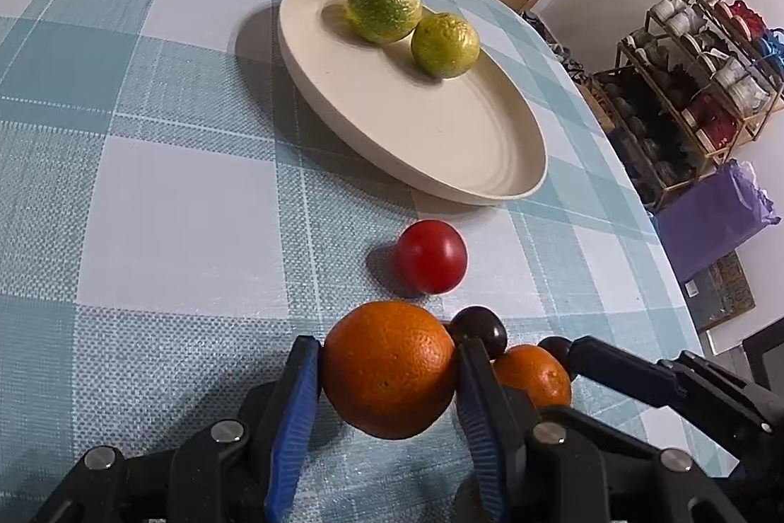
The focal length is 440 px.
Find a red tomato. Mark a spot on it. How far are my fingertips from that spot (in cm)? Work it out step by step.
Where the fingertips would meet: pixel (388, 350), depth ≈ 13.1 cm
Red tomato: pixel (429, 250), depth ≈ 20.1 cm
Ahead = object depth - fingertip depth = 20.1 - 13.1 = 7.0 cm
Right of the fingertips ≈ 1.9 cm
Down from the fingertips ≈ -2.8 cm
Straight-line distance = √(ahead² + right² + down²) = √(7.0² + 1.9² + (-2.8)²) = 7.8 cm
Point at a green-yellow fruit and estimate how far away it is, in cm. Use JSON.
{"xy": [382, 8], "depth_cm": 28.5}
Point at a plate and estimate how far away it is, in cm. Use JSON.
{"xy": [464, 139], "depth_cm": 31.3}
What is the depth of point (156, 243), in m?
0.158
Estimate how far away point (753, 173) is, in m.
1.312
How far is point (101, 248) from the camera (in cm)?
14.3
